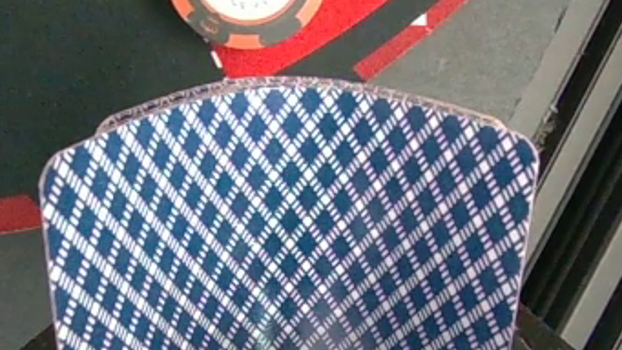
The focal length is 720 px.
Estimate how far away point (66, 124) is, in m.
0.184
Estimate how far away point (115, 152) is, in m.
0.070
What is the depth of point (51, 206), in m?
0.069
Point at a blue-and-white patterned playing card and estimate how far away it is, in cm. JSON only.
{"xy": [285, 257], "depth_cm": 7.7}
